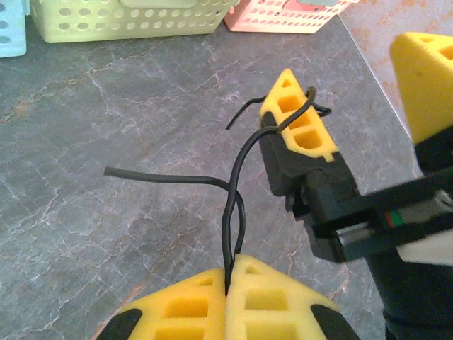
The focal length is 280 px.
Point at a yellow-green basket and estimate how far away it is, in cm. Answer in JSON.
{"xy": [61, 20], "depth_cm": 22.0}
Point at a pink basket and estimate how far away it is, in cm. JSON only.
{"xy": [252, 15], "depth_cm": 34.9}
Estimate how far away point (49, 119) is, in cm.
22.3
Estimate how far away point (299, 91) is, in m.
0.14
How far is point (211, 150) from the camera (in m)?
0.29
